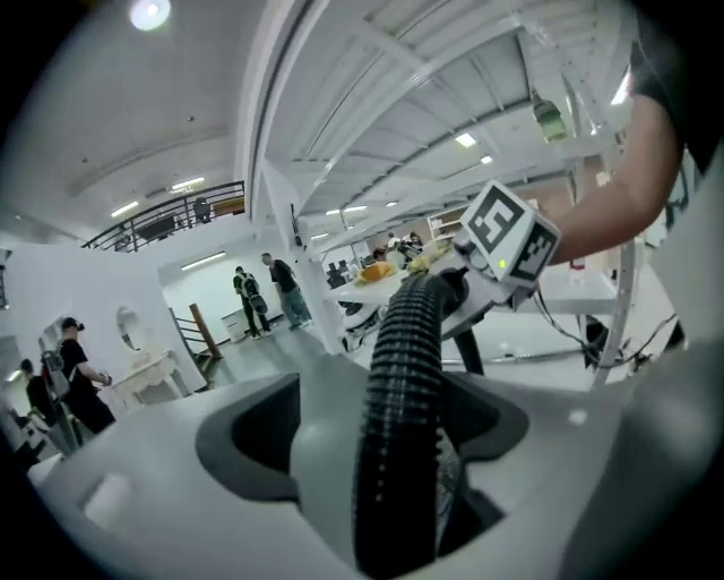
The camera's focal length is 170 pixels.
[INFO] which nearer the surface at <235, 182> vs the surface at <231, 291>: the surface at <235, 182>
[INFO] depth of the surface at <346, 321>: 1.47 m
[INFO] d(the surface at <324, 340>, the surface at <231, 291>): 3.86 m
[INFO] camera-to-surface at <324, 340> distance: 1.91 m
